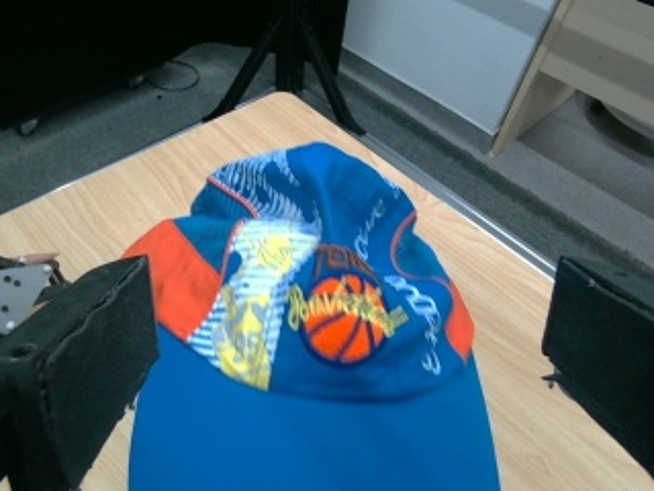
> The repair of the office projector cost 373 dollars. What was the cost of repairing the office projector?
The repair of the office projector cost 373 dollars.
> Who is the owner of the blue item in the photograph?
It is not possible to tell from the photograph who owns the blue item.
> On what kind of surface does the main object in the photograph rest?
A light wood-grain tabletop.
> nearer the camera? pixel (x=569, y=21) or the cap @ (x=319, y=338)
cap @ (x=319, y=338)
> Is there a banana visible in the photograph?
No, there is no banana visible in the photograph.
